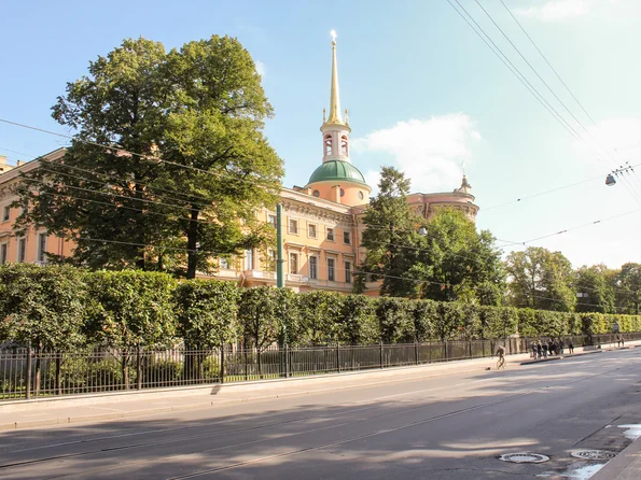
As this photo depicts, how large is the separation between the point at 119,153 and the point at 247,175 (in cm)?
668

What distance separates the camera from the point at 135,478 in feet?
23.2

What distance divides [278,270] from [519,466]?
18297 mm

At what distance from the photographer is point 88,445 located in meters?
10.1

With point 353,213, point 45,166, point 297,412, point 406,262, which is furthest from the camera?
point 353,213

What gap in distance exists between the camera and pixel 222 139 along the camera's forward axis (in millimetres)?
26380

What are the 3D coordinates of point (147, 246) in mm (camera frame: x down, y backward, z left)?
(344, -26993, 8486)

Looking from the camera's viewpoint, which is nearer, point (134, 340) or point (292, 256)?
point (134, 340)

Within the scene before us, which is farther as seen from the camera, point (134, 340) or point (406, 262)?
point (406, 262)

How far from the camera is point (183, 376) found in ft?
67.0

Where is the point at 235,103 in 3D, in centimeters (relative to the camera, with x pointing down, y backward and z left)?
(-731, -2960, 457)

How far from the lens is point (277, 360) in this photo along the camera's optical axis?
2402 centimetres

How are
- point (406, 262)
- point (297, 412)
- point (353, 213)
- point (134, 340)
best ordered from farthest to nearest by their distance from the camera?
point (353, 213), point (406, 262), point (134, 340), point (297, 412)

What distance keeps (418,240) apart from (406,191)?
585cm

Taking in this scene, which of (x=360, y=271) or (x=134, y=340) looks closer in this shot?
(x=134, y=340)

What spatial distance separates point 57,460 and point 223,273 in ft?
132

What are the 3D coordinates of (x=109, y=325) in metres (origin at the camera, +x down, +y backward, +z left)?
(2.99, -19.24, 7.36)

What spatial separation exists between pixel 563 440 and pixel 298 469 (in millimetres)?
4723

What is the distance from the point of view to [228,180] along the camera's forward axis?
2746cm

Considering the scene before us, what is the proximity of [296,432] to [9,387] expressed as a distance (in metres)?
9.74

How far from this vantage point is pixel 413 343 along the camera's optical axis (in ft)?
108

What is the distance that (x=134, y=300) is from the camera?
65.7 feet

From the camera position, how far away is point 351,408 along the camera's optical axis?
48.6 feet
